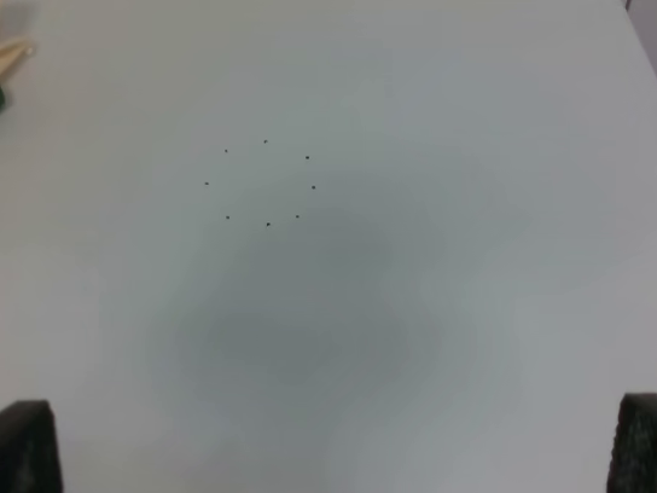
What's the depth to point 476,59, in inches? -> 24.7 inches
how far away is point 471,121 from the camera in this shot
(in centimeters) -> 57.4 centimeters
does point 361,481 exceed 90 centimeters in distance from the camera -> No
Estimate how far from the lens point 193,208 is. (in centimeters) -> 51.7 centimeters
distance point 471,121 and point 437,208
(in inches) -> 3.9 inches
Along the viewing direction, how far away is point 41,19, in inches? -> 27.0 inches
